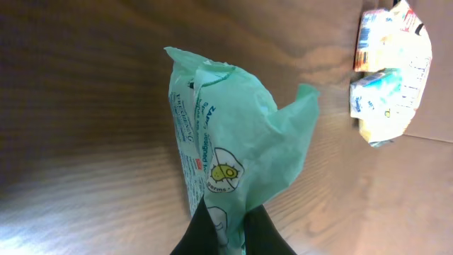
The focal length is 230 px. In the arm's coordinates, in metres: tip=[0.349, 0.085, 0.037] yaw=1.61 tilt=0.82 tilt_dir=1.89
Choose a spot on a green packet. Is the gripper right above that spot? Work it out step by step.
Green packet: at (243, 139)
Going straight down, the gripper lands at: (187, 189)
Gap right in the picture: about -0.008 m, after correcting for the viewing angle (in raw pixels, the point is right of the landing spot)
Gap up in the picture: about 0.036 m
Picture right, in the arm's axes = (cos(yaw), sin(yaw)) = (cos(1.61), sin(1.61)) = (-0.039, 0.999)
Picture up, in the arm's axes = (-sin(yaw), cos(yaw)) = (-0.999, -0.039)
Move = gap right * picture right + gap up * picture up = -0.008 * (-0.039, 0.999) + 0.036 * (-0.999, -0.039) = (-0.036, -0.009) m
Goal = tip + move = (0.349, 0.085) + (-0.036, -0.009) = (0.313, 0.076) m
Distance to move = sqrt((-0.036)^2 + (-0.009)^2) = 0.037 m
Lined up (within 0.02 m)? 0.037 >= 0.02, so no
